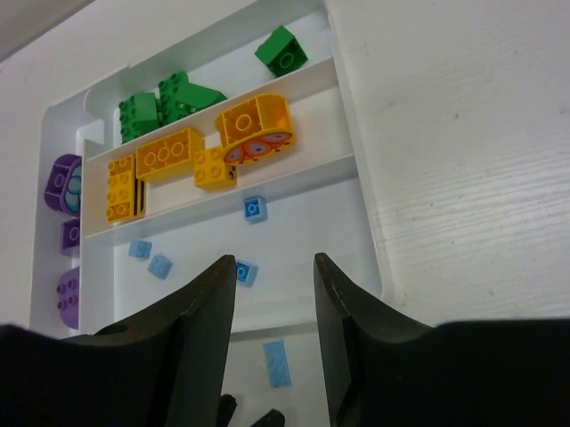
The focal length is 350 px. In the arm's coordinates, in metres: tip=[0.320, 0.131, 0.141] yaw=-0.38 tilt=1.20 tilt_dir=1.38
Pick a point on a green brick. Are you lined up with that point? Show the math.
Green brick: at (281, 53)
Going straight down, the gripper lands at: (350, 283)
Gap right in the picture ≈ -0.034 m
Gap up in the picture ≈ 0.181 m
Picture right, in the arm's axes = (cos(yaw), sin(yaw)) = (cos(-0.38), sin(-0.38)) = (0.929, -0.371)
Picture up, in the arm's axes = (-sin(yaw), cos(yaw)) = (0.371, 0.929)
Move = gap right · picture right + gap up · picture up = -0.034 · (0.929, -0.371) + 0.181 · (0.371, 0.929) = (0.036, 0.181) m
New position = tip + move = (0.320, 0.131) + (0.036, 0.181) = (0.356, 0.312) m
Distance to move = √(0.036² + 0.181²) = 0.185 m
Lined up (within 0.02 m)? 0.185 ≥ 0.02, so no
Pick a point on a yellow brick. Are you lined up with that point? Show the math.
Yellow brick: at (212, 173)
Going straight down, the gripper lands at: (350, 283)
Gap right in the picture ≈ -0.101 m
Gap up in the picture ≈ 0.091 m
Picture right, in the arm's axes = (cos(yaw), sin(yaw)) = (cos(-0.38), sin(-0.38)) = (0.929, -0.371)
Picture up, in the arm's axes = (-sin(yaw), cos(yaw)) = (0.371, 0.929)
Move = gap right · picture right + gap up · picture up = -0.101 · (0.929, -0.371) + 0.091 · (0.371, 0.929) = (-0.060, 0.122) m
New position = tip + move = (0.320, 0.131) + (-0.060, 0.122) = (0.260, 0.253) m
Distance to move = √((-0.060)² + 0.122²) = 0.136 m
Lined up (within 0.02 m)? 0.136 ≥ 0.02, so no
